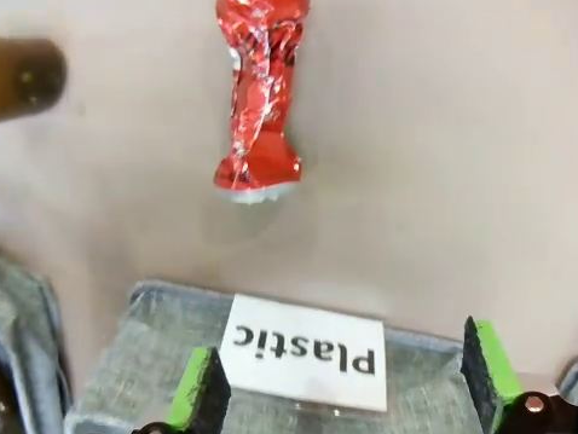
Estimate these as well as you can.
What's the as-the-crow-flies distance from the spot at pixel (235, 172) to the twisted red can at pixel (259, 87) (cm)? Round it.

5 cm.

depth from camera for the twisted red can at pixel (259, 87)
Use cm. Round it.

22 cm.

23 cm — is the spot at pixel (10, 172) closer than that to the camera?

No.

how far is it the spot at pixel (0, 368) to the spot at pixel (536, 113)
Use cm. Round it.

41 cm.

